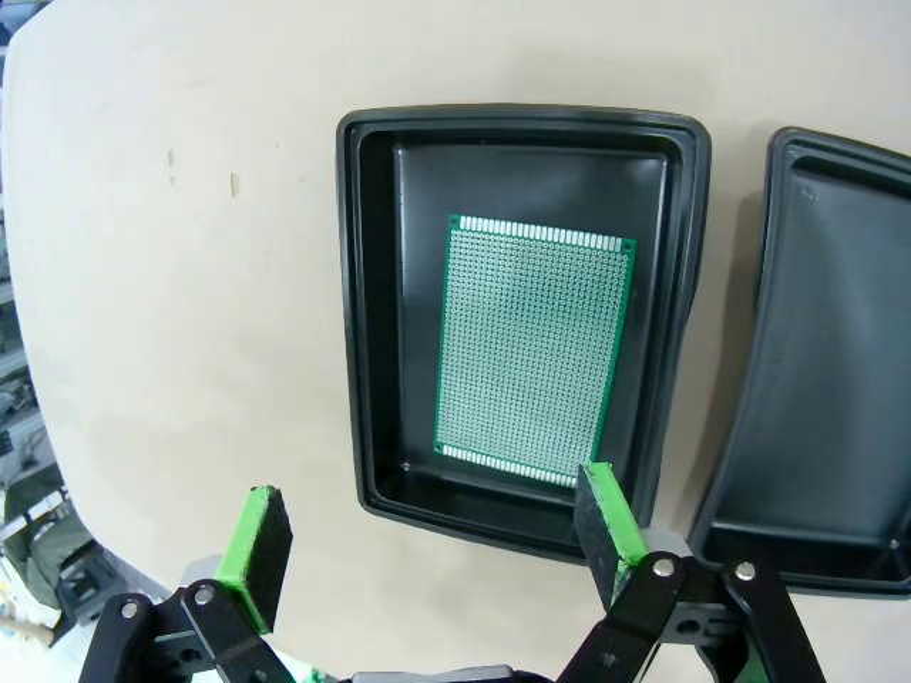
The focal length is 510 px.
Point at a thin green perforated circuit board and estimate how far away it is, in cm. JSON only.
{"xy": [535, 295], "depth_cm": 21.3}
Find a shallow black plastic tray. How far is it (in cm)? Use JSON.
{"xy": [624, 174], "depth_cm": 18.3}
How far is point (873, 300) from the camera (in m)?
0.16
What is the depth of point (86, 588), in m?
2.34
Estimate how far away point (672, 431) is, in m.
0.21
